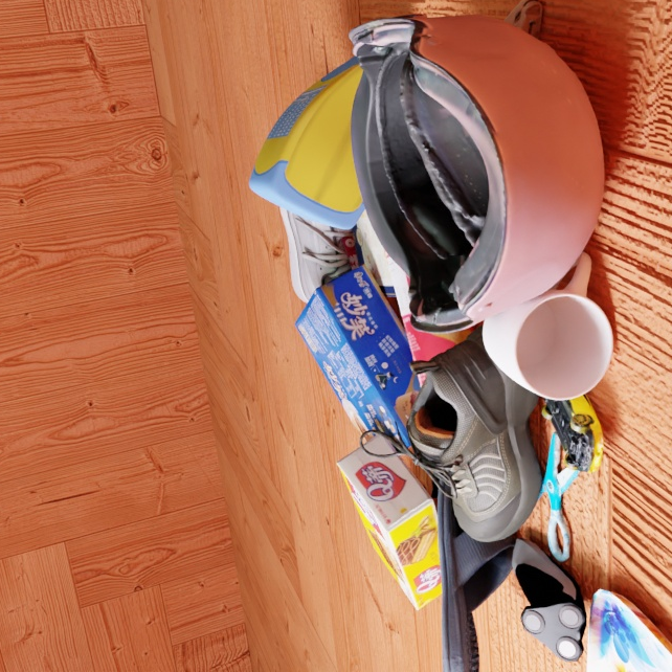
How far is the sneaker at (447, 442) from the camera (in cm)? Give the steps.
Opposite edges: (411, 367), (541, 476)
Actual size parallel to the image plane ≈ 15.1 cm
Size in the image = √((541 - 411)² + (476 - 367)²) = 170 px
Focal length ≈ 960 px
Depth = focal length × actual size / size in the image = 960 × 15.1 / 170 = 85.3 cm
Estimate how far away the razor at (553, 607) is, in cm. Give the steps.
Opposite edges: (518, 538), (576, 661)
Actual size parallel to the image plane ≈ 12.4 cm
Size in the image = √((576 - 518)² + (661 - 538)²) = 136 px
Depth = focal length × actual size / size in the image = 960 × 12.4 / 136 = 87.5 cm
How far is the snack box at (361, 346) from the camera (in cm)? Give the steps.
Opposite edges: (316, 290), (409, 446)
Actual size parallel to the image plane ≈ 21.3 cm
Size in the image = √((409 - 316)² + (446 - 290)²) = 182 px
Depth = focal length × actual size / size in the image = 960 × 21.3 / 182 = 112.4 cm
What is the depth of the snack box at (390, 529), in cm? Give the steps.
Opposite edges: (356, 448), (440, 597)
Actual size parallel to the image plane ≈ 19.8 cm
Size in the image = √((440 - 356)² + (597 - 448)²) = 171 px
Depth = focal length × actual size / size in the image = 960 × 19.8 / 171 = 111.2 cm
